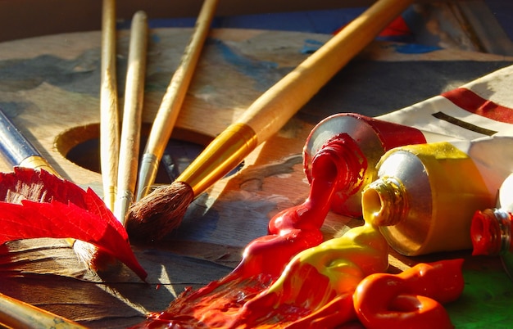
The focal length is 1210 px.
| depth at the squeezed red paint located at (262, 260) | 44 centimeters |
| the paintbrush located at (132, 116) distance from viewpoint | 55 centimeters |
| pixel (44, 138) distance from viewpoint | 55 centimeters |
